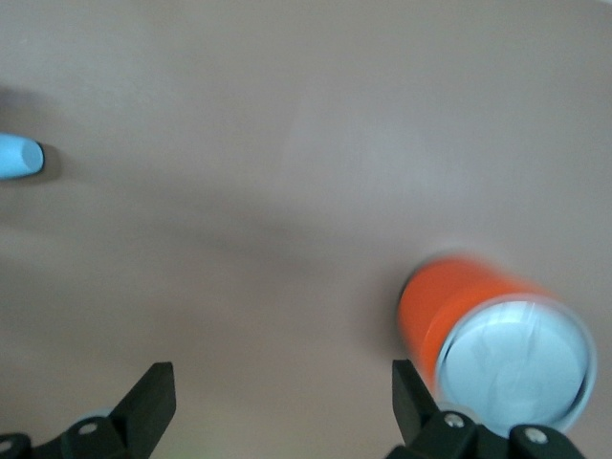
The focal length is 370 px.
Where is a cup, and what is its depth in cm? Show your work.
Position in the image: (16, 157)
Edges: (22, 137), (22, 177)
Size in pixels = 177 - 137 = 40 px
True size ≈ 6.3 cm
Depth = focal length * true size / size in pixels = 370 * 6.3 / 40 = 58.3 cm
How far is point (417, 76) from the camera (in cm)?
55.2
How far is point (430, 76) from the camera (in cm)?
55.0
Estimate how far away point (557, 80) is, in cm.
53.5
